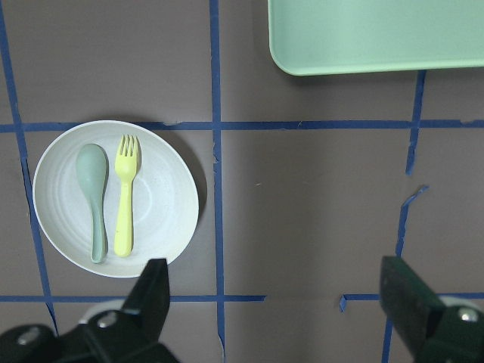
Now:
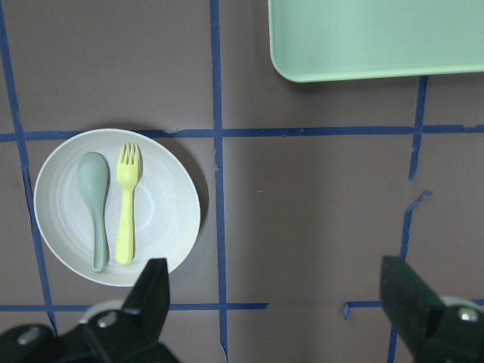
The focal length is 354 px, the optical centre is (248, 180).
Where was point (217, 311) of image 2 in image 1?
[215, 302]
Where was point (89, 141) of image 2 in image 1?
[88, 132]
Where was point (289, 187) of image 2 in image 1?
[287, 180]
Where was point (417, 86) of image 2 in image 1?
[415, 81]
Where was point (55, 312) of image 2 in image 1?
[54, 303]
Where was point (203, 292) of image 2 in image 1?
[201, 284]
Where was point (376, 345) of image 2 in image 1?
[372, 338]
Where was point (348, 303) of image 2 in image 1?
[344, 296]
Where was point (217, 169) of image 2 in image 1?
[215, 162]
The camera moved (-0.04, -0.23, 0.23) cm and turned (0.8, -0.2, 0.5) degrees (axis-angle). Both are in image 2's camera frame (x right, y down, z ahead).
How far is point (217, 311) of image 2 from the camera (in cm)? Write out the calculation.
In image 1: (215, 302)
Lens distortion: small
Without the rotation = (215, 302) rotated by (-0.8, 0.2, -0.5) degrees = (217, 308)
Shift in y = 308 - 311 = -3 px, too small to triangulate
Estimated depth ≈ 48.4 cm
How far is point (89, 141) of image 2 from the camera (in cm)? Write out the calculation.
In image 1: (88, 132)
Lens distortion: small
Without the rotation = (88, 132) rotated by (-0.8, 0.2, -0.5) degrees = (89, 138)
Shift in y = 138 - 141 = -3 px, too small to triangulate
Estimated depth ≈ 41.9 cm
